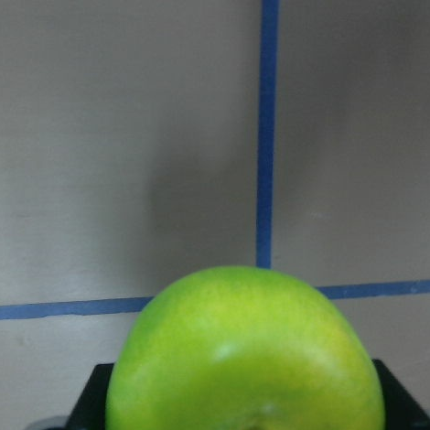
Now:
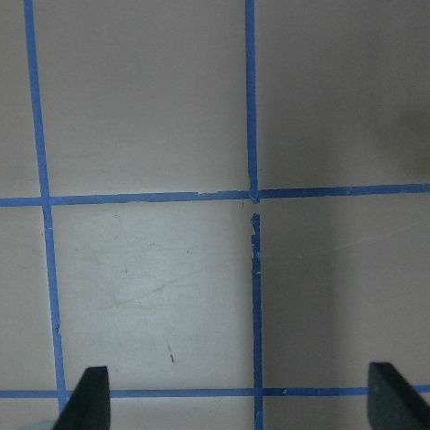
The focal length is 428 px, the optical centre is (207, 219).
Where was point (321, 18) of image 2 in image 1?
[394, 15]
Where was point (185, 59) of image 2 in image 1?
[156, 83]
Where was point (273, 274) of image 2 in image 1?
hidden
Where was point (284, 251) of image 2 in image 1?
hidden
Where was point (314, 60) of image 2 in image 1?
[376, 88]
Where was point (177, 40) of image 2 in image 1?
[142, 50]
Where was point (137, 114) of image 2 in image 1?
[74, 180]
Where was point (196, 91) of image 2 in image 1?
[177, 139]
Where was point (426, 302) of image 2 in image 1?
out of view
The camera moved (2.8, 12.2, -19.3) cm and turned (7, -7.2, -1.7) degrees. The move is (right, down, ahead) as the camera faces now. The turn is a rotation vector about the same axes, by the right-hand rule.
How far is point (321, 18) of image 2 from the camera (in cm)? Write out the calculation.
Same point in image 1: (394, 15)
Lens distortion: small
With the camera's turn undone = (394, 15) rotated by (-7, 7.2, 1.7) degrees = (456, 71)
Shift in x = 456 − 321 = 135 px
Pixels from centre = 456 − 207 = 249 px
Depth = (focal length × move right − pixels from centre × move ahead) ÷ shift = (428 × 2.8 − 249 × (-19.3)) ÷ 135 = (1198.4 − (-4805.7)) ÷ 135 = 6004.1 ÷ 135 = 44.5 cm
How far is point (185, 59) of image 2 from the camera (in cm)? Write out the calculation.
Same point in image 1: (156, 83)
Lens distortion: small
With the camera's turn undone = (156, 83) rotated by (-7, 7.2, 1.7) degrees = (214, 139)
Shift in y = 139 − 59 = 80 px
Pixels from centre = 139 − 219 = -80 px
Depth = (focal length × move down − pixels from centre × move ahead) ÷ shift = (428 × 12.2 − (-80) × (-19.3)) ÷ 80 = (5221.6 − 1544) ÷ 80 = 3677.6 ÷ 80 = 46.0 cm
